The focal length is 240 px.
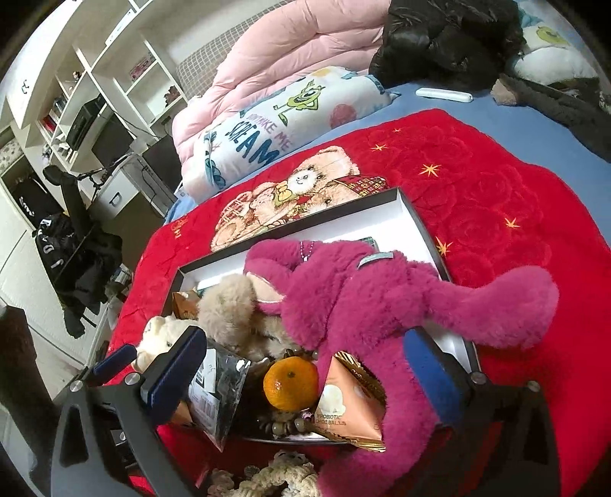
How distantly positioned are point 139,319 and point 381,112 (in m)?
0.699

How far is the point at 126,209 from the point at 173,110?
2.127 feet

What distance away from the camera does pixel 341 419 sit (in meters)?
0.101

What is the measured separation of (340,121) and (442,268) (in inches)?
19.92

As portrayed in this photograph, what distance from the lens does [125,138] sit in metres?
1.025

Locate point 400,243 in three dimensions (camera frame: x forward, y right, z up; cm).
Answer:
(21.5, 9.3, 1.6)

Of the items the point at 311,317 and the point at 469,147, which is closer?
the point at 311,317

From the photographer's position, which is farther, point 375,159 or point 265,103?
point 265,103

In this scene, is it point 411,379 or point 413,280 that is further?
point 413,280

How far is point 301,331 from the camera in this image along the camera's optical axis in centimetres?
14.7

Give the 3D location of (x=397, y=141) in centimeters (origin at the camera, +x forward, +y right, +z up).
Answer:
(33.9, 15.6, 19.9)

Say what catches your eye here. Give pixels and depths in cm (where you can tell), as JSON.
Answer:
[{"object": "mandarin", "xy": [291, 384], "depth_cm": 13.3}, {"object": "knitted cream toy", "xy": [275, 478]}, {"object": "shallow black box", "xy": [415, 226], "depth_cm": 19.7}, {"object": "magenta plush", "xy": [363, 291], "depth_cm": 12.9}, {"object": "beige plush", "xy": [228, 310], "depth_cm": 17.6}]

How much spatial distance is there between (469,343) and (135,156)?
53.66 inches

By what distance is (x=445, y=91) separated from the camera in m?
0.416

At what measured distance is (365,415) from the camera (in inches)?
3.70

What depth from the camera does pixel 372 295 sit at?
0.125 meters

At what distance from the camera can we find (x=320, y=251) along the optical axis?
0.555ft

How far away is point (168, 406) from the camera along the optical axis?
0.066m
